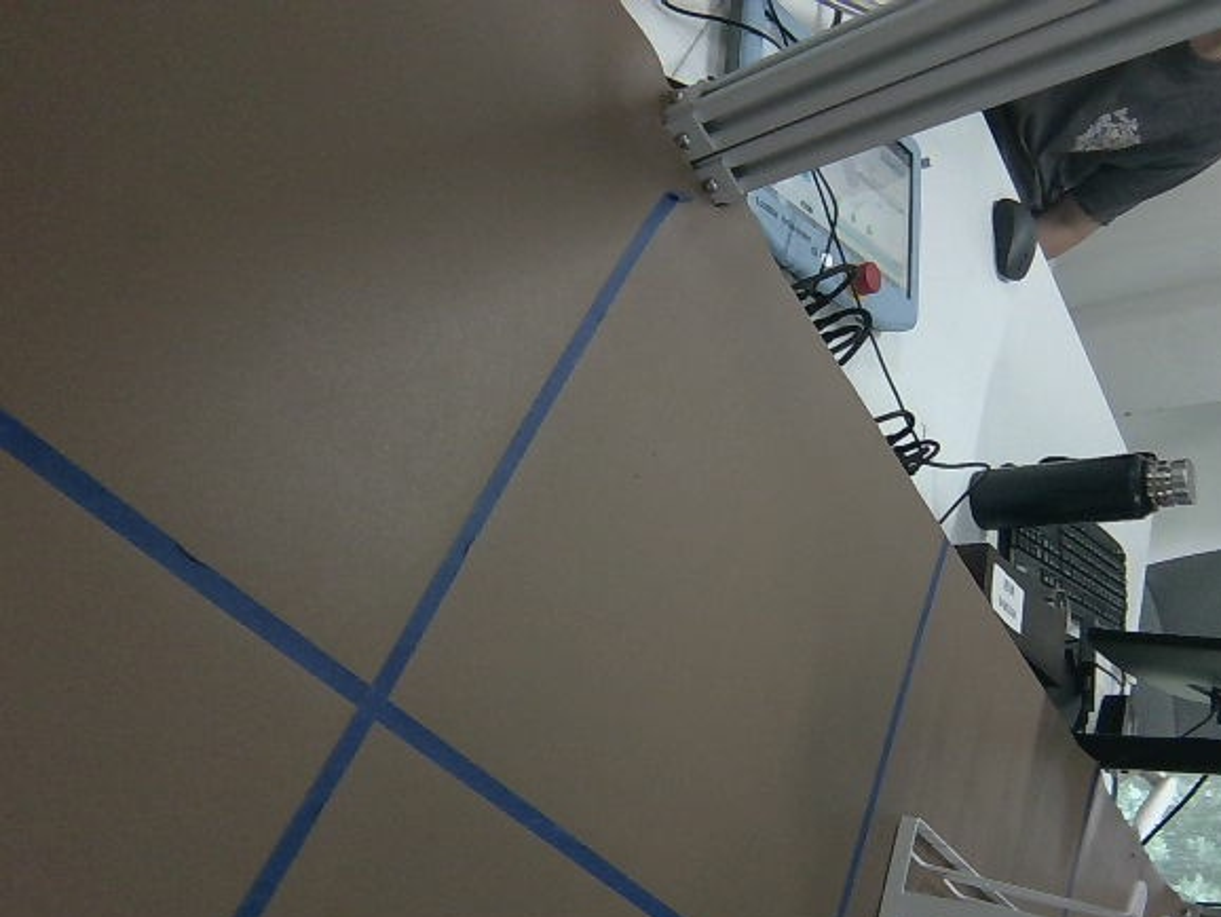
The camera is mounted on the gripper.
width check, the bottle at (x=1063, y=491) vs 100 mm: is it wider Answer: no
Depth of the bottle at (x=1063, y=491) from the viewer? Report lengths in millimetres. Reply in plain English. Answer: Relative to the camera, the bottle at (x=1063, y=491) sits at a depth of 1064 mm.
